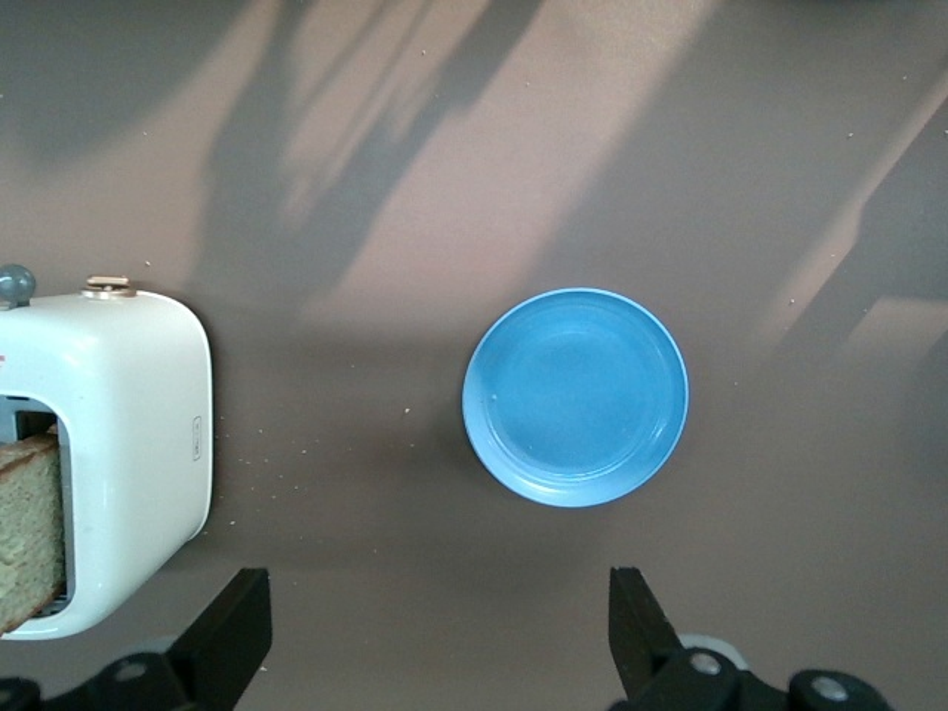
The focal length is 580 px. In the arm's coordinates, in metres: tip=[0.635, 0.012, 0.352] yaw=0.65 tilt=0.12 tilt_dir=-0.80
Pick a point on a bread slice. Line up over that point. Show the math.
Bread slice: at (25, 526)
Going straight down, the gripper lands at: (461, 347)
Error right in the image ≈ -0.265 m
Error up in the image ≈ -0.071 m
Image right, in the arm's axes = (cos(yaw), sin(yaw)) = (cos(0.65), sin(0.65)) = (0.796, 0.605)
Image up, in the arm's axes = (-sin(yaw), cos(yaw)) = (-0.605, 0.796)
Move = error right × image right + error up × image up = -0.265 × (0.796, 0.605) + (-0.071) × (-0.605, 0.796) = (-0.168, -0.217) m
New position = tip + move = (0.635, 0.012) + (-0.168, -0.217) = (0.467, -0.205) m
Length of the move = √((-0.168)² + (-0.217)²) = 0.274 m
Lined up to begin with (within 0.02 m)? 0.274 ≥ 0.02, so no
